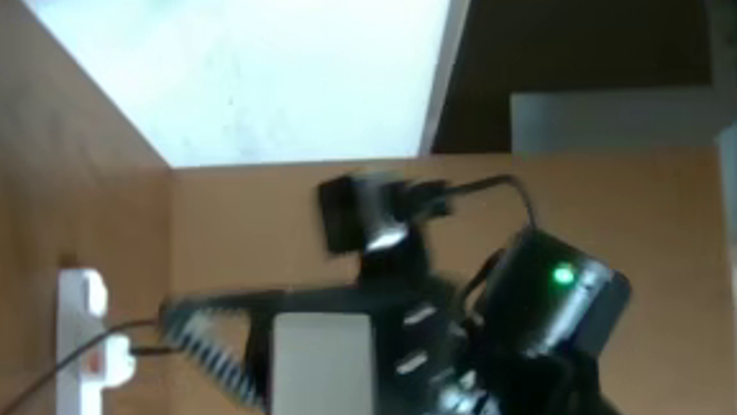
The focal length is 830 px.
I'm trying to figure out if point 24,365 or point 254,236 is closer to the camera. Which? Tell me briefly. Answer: That would be point 24,365.
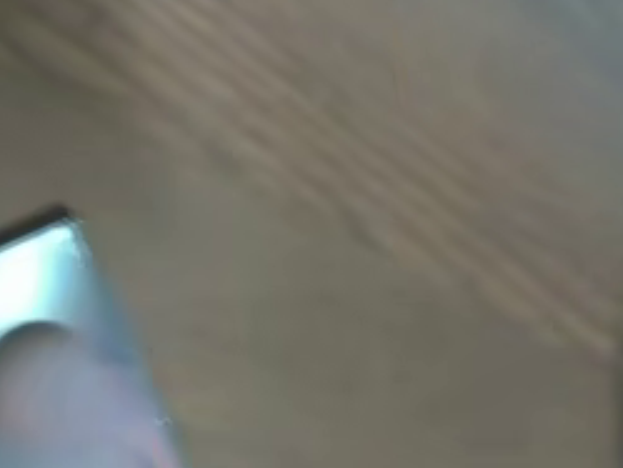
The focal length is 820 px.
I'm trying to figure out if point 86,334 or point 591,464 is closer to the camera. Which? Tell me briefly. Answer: That would be point 86,334.
